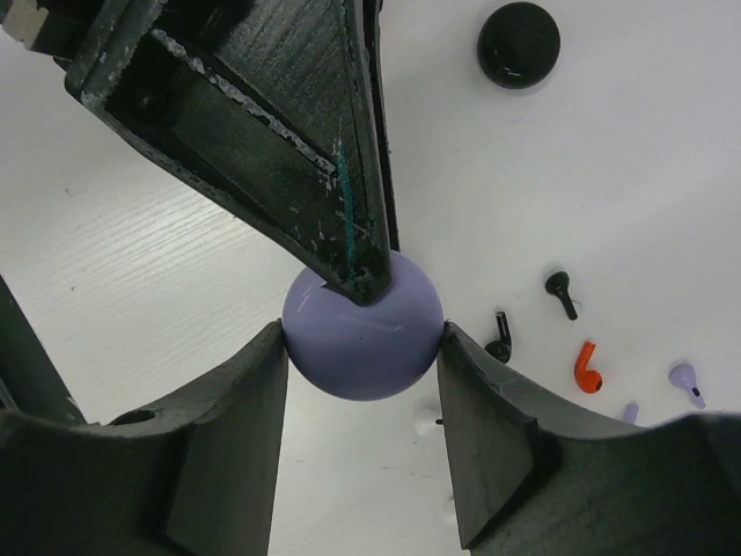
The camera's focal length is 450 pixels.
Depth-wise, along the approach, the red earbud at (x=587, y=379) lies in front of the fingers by 4.7 cm.
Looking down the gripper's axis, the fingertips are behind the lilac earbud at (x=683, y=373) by 5.2 cm.
